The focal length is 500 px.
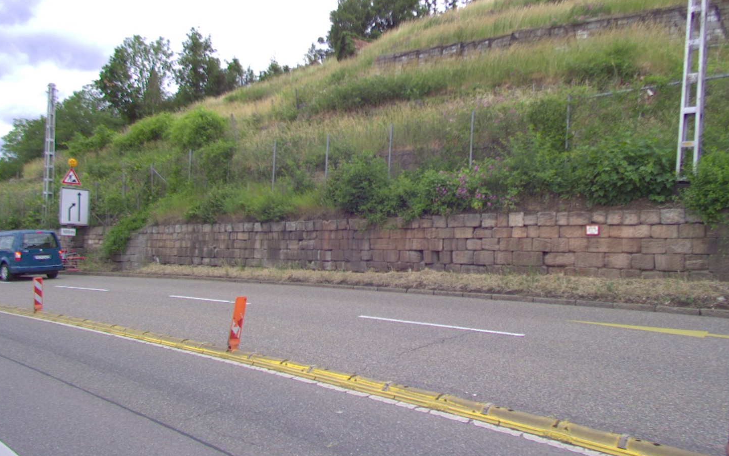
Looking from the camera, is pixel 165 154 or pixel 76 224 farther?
pixel 165 154

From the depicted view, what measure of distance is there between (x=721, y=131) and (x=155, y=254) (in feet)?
60.1

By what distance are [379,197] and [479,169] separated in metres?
2.83

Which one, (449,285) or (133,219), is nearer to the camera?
(449,285)

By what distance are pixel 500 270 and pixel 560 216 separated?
1773 mm

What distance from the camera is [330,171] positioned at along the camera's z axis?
612 inches

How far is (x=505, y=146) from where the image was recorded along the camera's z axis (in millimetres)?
13569

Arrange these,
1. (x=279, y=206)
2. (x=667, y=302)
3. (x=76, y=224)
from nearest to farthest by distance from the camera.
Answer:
(x=667, y=302)
(x=279, y=206)
(x=76, y=224)

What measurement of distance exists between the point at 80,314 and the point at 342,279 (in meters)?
6.13

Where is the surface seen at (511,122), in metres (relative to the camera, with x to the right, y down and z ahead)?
(4.00, -2.79, 13.60)

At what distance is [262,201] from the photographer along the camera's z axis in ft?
53.4

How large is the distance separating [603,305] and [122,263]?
18.5 metres

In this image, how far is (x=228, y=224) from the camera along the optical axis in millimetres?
17363

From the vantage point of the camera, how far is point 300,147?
1885cm

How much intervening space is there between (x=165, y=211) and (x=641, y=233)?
16538mm

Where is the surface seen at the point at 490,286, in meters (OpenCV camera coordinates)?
(2.77, 1.25, 10.95)

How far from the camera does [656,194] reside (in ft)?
31.8

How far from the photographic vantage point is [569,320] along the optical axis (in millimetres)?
8323

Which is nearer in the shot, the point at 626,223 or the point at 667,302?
the point at 667,302

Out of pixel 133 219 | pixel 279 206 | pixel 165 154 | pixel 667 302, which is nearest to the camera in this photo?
pixel 667 302

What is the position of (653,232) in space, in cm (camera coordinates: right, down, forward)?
(547, 8, 941)

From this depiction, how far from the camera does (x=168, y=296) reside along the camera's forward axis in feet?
43.6

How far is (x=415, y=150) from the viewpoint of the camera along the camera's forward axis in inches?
562
